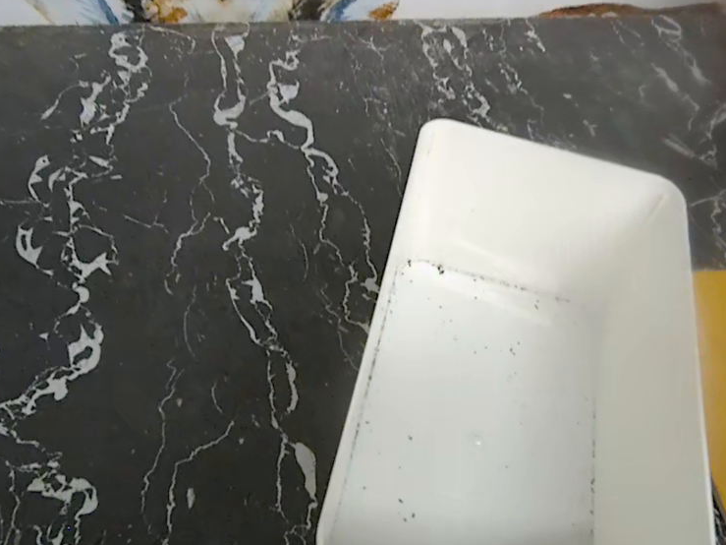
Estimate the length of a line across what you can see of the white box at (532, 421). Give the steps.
Real size ~ 16.6 cm
Opposite edges: (359, 376), (709, 467)
Size in the image = sqrt((709 - 359)**2 + (467 - 376)**2) = 362 px
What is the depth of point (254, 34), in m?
0.489
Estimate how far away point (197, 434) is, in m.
0.310
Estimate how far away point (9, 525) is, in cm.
27.7
